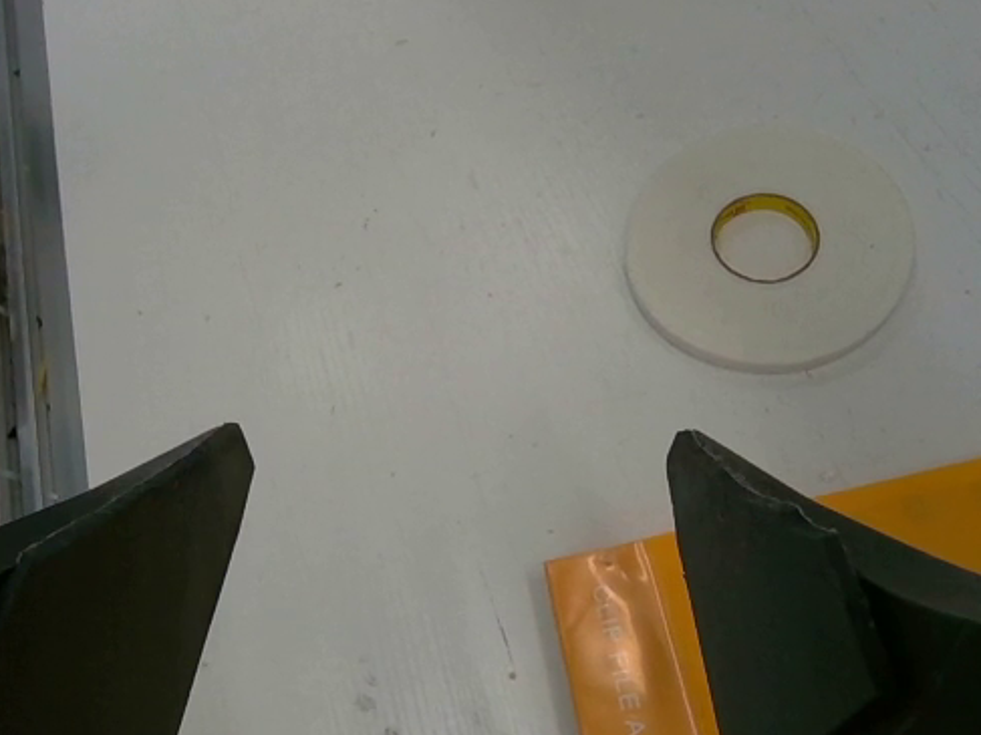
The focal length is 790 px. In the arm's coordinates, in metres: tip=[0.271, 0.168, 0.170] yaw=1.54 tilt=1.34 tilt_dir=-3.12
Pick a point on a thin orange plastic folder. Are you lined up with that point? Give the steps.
Thin orange plastic folder: pixel (631, 713)
Spot straight below the gripper: (548, 582)
Gap right in the image ~ 0.025 m
Gap up in the image ~ -0.041 m
Image right, in the arm's axes = (cos(yaw), sin(yaw)) = (cos(1.54), sin(1.54)) = (0.031, 1.000)
Image up, in the arm's axes = (-sin(yaw), cos(yaw)) = (-1.000, 0.031)
Move = gap right * image right + gap up * image up = 0.025 * (0.031, 1.000) + (-0.041) * (-1.000, 0.031) = (0.042, 0.024) m
Target = tip + move = (0.271, 0.168) + (0.042, 0.024) = (0.313, 0.192) m
Distance to move = sqrt(0.042**2 + 0.024**2) = 0.048 m
Lined up (within 0.02 m)? 0.048 >= 0.02, so no
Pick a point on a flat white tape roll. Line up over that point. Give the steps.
Flat white tape roll: pixel (772, 250)
Spot straight below the gripper: (548, 582)
Gap right in the image ~ 0.093 m
Gap up in the image ~ 0.131 m
Image right, in the arm's axes = (cos(yaw), sin(yaw)) = (cos(1.54), sin(1.54)) = (0.031, 1.000)
Image up, in the arm's axes = (-sin(yaw), cos(yaw)) = (-1.000, 0.031)
Move = gap right * image right + gap up * image up = 0.093 * (0.031, 1.000) + 0.131 * (-1.000, 0.031) = (-0.128, 0.097) m
Target = tip + move = (0.271, 0.168) + (-0.128, 0.097) = (0.143, 0.265) m
Distance to move = sqrt((-0.128)**2 + 0.097**2) = 0.161 m
Lined up to begin with (within 0.02 m)? 0.161 >= 0.02, so no
